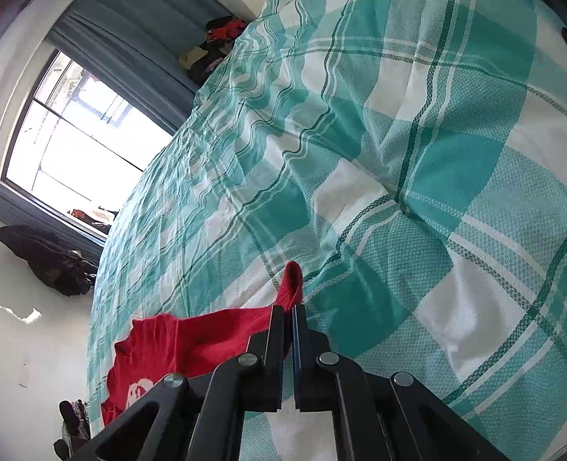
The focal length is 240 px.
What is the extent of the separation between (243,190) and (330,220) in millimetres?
201

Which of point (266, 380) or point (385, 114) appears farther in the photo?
point (385, 114)

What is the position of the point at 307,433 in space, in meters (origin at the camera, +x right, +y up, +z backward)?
(0.020, -0.176, -0.151)

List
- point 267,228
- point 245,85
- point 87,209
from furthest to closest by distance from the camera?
point 87,209, point 245,85, point 267,228

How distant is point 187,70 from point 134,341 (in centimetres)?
207.7

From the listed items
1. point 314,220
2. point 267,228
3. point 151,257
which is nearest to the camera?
point 314,220

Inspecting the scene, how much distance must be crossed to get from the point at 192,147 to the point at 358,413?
91.6cm

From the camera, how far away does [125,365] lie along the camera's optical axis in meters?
0.417

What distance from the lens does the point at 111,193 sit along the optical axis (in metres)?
2.520

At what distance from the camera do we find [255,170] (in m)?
0.411

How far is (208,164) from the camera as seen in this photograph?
0.588 m

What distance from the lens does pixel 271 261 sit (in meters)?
0.291

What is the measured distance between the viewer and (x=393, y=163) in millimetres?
218

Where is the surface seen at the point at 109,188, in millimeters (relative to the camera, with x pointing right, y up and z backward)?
(-2236, 592, -2448)

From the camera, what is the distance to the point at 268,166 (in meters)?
0.386

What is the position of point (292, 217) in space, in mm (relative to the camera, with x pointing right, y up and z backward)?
(12, 16, -307)

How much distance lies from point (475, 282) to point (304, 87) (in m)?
0.387

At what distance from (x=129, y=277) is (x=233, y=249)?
1.678ft

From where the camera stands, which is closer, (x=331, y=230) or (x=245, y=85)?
(x=331, y=230)

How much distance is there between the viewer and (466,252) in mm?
124

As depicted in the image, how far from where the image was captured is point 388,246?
7.38 inches

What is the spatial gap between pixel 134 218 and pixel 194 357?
0.898 meters
